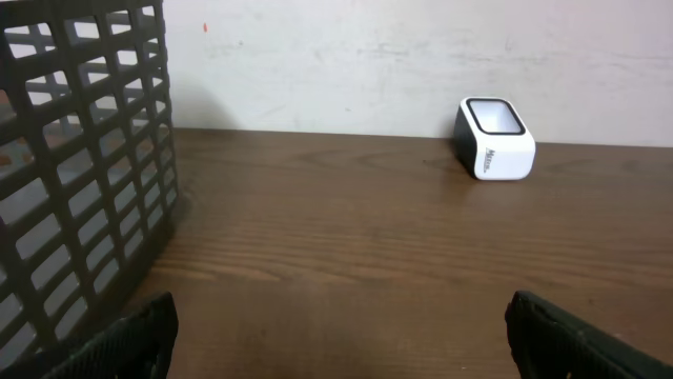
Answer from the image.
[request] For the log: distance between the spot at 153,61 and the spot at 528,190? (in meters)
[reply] They're about 0.478 m apart.
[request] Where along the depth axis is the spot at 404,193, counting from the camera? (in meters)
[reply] 0.457 m.
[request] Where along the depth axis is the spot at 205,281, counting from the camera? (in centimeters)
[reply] Approximately 31.5 cm.
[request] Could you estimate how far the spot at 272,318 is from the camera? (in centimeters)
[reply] It's about 28.6 cm away.
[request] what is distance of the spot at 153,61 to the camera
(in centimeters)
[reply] About 27.3 cm from the camera.
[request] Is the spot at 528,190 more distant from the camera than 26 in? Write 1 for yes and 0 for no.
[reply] 0
